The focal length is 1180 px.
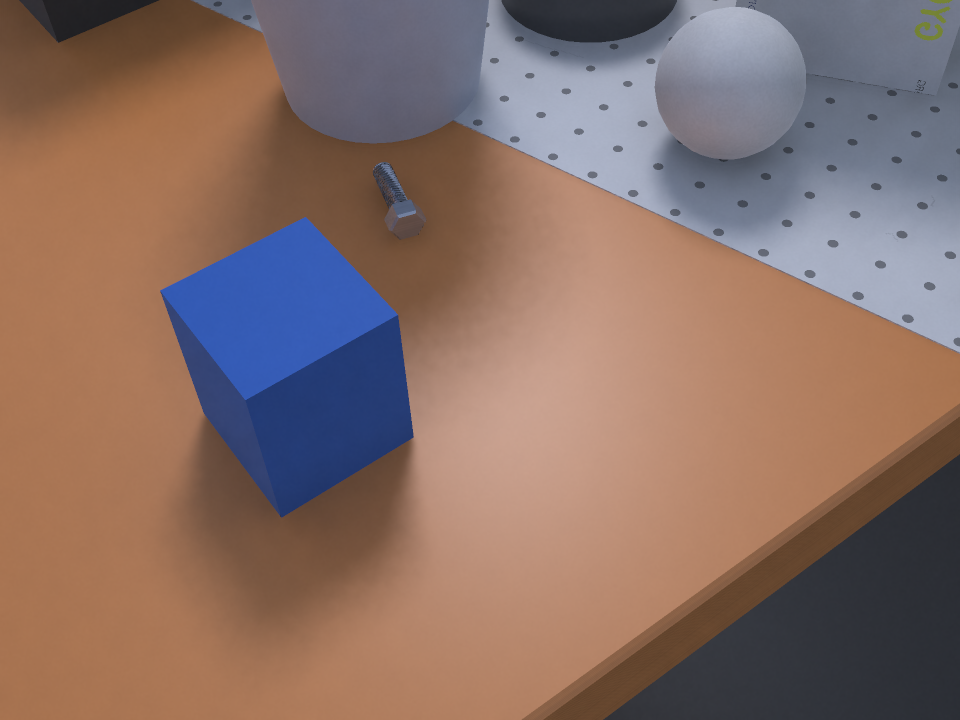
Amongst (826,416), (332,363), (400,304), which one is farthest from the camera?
(400,304)

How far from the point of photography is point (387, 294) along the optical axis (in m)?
0.312

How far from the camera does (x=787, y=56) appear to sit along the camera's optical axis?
31.3 centimetres

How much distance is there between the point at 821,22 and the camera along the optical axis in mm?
348

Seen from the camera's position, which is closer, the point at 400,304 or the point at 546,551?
the point at 546,551

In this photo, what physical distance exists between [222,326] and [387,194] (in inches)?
3.67

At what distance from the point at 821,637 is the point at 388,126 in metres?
1.064

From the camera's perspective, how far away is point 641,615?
25.1cm

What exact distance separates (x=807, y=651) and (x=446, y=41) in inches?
42.14

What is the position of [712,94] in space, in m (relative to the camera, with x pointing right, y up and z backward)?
(0.062, 0.070, -0.312)

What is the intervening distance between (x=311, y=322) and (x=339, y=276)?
0.046 ft

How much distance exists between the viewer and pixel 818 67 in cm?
36.0

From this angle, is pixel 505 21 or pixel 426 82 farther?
pixel 505 21

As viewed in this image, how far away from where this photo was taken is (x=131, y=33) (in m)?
0.389

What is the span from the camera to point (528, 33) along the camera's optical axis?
15.02 inches

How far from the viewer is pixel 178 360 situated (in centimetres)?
30.0

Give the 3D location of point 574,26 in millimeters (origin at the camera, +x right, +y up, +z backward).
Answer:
(30, 106, -374)
